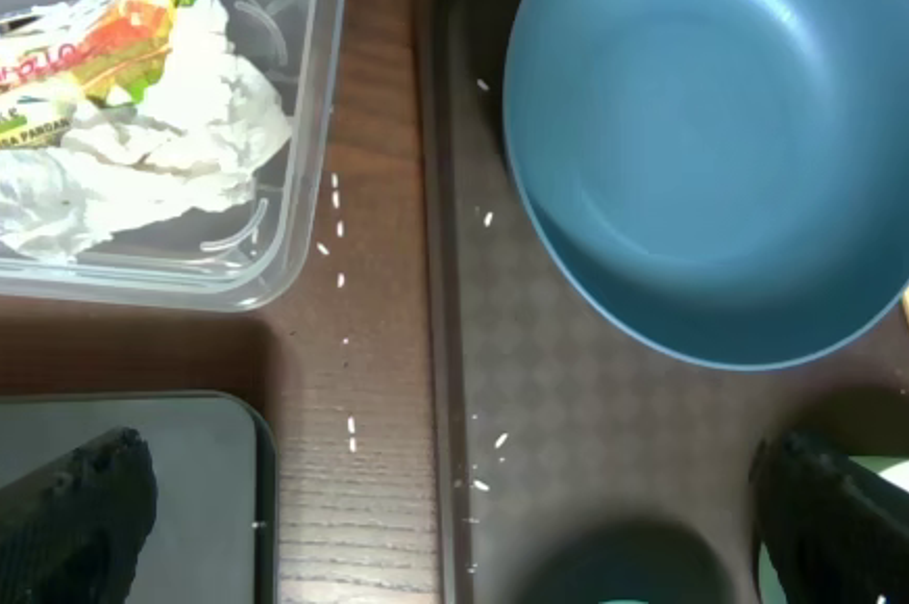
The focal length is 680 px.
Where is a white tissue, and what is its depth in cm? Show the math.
Position in the image: (153, 159)
Opposite edges: (21, 253), (257, 72)
Size in the image = √((257 − 21)² + (253 − 72)²) = 297 px
Real size ≈ 9.9 cm
Distance from the camera = focal length × real size / size in the image = 680 × 9.9 / 297 = 22.7 cm
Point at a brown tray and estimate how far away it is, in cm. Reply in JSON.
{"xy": [636, 428], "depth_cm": 30.0}
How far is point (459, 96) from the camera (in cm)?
29.5
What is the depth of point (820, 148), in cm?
32.2
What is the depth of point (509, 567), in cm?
28.4
